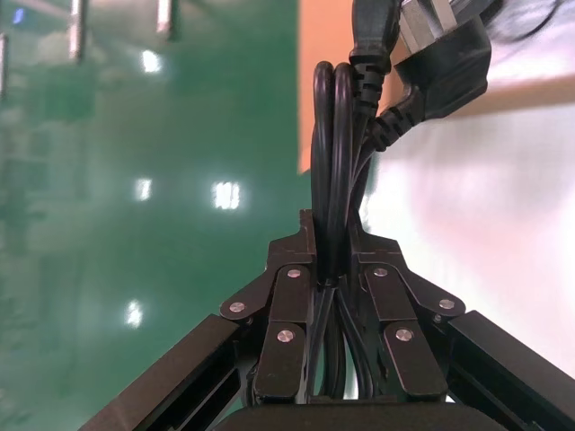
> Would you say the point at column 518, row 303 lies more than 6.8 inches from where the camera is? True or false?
true
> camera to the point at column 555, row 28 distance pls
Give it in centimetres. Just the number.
30.1
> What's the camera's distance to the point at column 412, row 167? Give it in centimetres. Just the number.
36.7
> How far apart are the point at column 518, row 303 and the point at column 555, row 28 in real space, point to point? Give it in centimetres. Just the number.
22.3
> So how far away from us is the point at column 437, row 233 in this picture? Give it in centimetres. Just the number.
35.0
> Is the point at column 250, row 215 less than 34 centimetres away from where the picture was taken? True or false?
false
